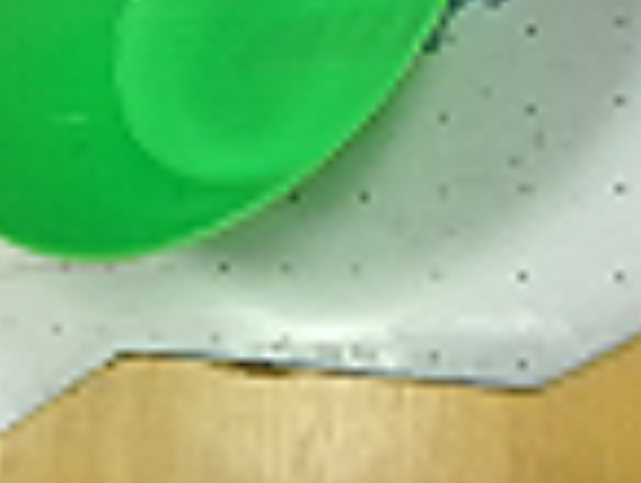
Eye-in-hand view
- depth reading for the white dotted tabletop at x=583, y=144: 22 cm
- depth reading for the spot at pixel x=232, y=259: 27 cm
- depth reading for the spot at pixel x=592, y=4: 23 cm
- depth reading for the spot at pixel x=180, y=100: 29 cm
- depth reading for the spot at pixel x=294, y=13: 28 cm
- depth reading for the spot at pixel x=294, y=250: 27 cm
